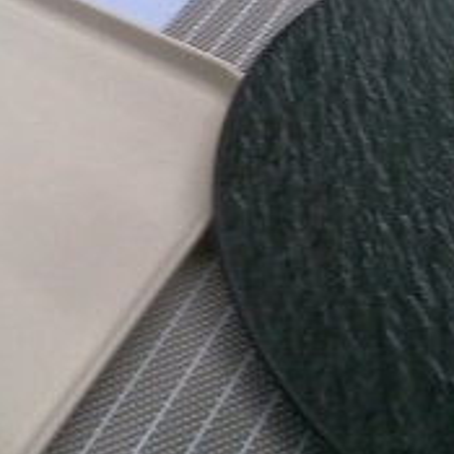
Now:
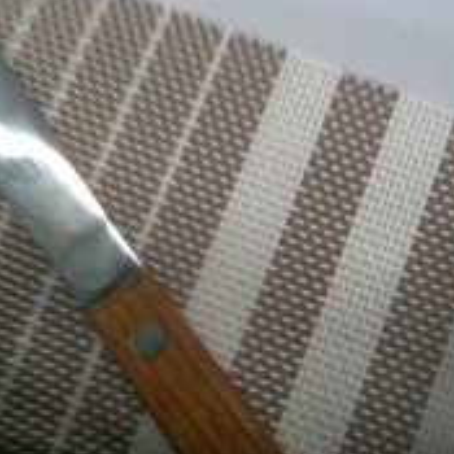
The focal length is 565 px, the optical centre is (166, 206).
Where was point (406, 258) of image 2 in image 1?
out of view
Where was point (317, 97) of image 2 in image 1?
out of view
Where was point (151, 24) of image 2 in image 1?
out of view
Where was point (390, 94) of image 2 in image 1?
out of view
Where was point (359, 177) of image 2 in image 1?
out of view
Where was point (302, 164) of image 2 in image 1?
out of view
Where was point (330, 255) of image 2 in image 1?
out of view
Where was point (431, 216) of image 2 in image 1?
out of view
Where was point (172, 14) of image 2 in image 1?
out of view
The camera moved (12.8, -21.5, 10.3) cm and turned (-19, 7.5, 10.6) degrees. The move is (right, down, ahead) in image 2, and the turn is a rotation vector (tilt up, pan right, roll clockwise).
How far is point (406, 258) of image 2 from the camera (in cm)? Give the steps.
In image 1: out of view, so can't triangulate
Estimated depth ≈ 10.2 cm
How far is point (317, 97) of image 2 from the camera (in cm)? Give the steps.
In image 1: out of view, so can't triangulate
Estimated depth ≈ 10.7 cm
